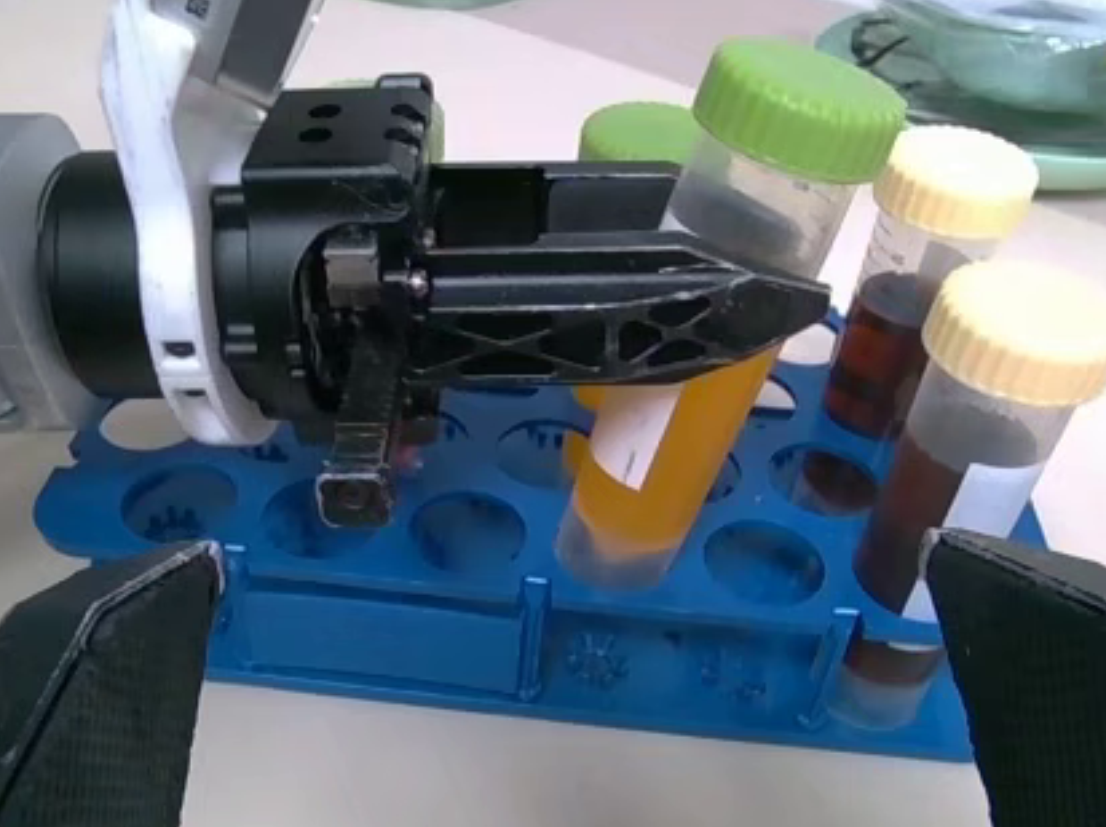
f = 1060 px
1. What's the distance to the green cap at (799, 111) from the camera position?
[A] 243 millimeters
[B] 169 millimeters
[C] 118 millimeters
B
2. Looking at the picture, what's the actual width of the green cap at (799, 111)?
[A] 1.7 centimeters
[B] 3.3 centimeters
B
